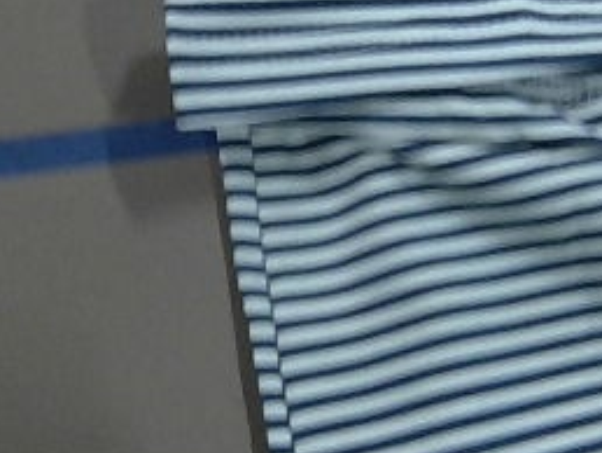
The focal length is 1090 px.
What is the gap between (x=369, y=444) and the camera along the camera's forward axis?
255 mm

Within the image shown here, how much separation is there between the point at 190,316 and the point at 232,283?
1.4cm

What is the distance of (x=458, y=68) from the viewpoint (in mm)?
268

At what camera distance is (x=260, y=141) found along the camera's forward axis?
263 mm

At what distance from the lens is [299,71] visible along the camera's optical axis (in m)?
0.26

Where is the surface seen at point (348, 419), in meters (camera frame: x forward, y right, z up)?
(0.256, 0.011, -0.045)

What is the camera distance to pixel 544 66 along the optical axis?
0.27 meters

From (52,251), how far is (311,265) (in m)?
0.06

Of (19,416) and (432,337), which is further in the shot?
(432,337)

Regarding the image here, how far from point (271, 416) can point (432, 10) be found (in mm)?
107

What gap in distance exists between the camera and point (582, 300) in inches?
10.76

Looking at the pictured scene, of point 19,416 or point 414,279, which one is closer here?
point 19,416

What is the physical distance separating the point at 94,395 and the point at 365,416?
0.06 meters

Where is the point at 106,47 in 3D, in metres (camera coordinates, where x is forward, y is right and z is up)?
(0.258, -0.047, 0.043)

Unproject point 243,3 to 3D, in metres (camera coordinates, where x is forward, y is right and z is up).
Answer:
(0.262, -0.014, 0.054)

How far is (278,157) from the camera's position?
10.41 inches

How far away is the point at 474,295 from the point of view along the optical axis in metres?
0.27

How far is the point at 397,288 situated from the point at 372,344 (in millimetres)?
15

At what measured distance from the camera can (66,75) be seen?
0.837 ft

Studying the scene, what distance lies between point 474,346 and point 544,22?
0.271ft
